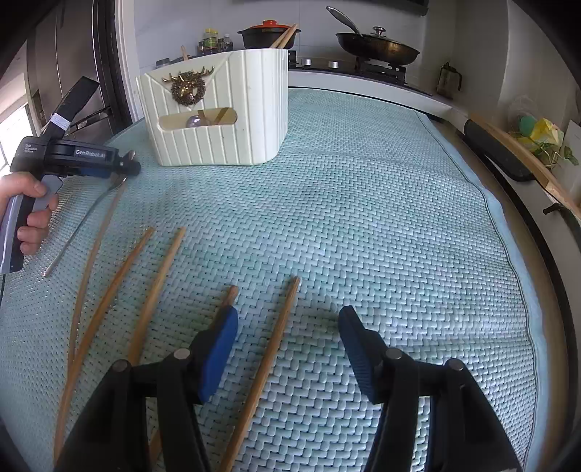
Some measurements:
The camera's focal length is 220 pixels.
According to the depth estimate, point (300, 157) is 9 in from the camera.
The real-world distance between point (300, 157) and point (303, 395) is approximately 9 in.
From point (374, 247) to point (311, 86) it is 22 in.
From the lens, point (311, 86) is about 19 in away.
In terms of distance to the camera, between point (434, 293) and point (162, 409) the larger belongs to point (434, 293).
